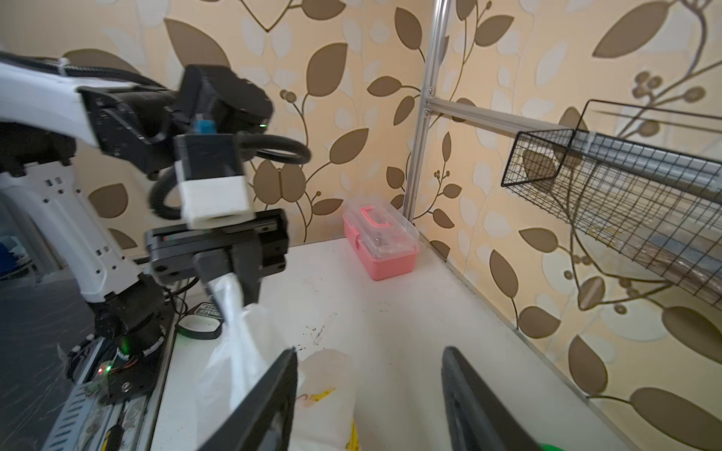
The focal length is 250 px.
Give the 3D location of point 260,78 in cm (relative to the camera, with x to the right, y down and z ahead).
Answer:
(-26.9, -33.7, 64.0)

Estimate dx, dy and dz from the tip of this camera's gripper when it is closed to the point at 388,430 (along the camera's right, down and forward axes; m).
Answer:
(0.034, 0.270, 0.320)

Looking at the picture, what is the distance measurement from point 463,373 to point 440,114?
819mm

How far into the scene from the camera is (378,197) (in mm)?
916

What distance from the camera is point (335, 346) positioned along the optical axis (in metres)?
0.533

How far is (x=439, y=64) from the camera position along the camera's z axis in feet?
2.545

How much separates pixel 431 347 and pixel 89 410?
59.6 cm

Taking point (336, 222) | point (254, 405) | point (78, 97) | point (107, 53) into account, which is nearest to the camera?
point (254, 405)

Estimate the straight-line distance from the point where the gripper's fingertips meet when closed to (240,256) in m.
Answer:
0.156

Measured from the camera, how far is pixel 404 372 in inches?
19.67

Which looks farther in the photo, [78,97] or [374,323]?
[374,323]

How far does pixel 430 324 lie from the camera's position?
604 mm

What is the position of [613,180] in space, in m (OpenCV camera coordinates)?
(0.400, -0.061, 0.410)

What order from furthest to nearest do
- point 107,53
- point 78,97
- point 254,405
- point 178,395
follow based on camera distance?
point 107,53, point 178,395, point 78,97, point 254,405

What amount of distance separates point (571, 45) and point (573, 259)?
1.213ft

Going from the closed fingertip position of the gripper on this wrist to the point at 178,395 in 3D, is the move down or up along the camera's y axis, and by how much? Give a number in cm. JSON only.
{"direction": "down", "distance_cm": 22.9}

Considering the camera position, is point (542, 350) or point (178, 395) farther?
point (542, 350)

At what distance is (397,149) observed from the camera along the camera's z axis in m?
0.882

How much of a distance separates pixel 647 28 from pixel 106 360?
100.9 cm

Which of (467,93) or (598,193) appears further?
(467,93)

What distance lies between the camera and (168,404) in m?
0.420

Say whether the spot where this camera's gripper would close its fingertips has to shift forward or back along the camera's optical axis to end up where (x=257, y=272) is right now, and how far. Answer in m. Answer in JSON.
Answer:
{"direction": "forward", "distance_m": 0.116}

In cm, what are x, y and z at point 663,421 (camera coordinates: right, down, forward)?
(47.8, 30.3, 40.7)

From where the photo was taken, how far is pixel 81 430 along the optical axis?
0.376 metres

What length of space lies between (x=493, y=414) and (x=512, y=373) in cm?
57.4

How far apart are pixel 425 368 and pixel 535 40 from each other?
662 millimetres

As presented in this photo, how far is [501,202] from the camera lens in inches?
24.46
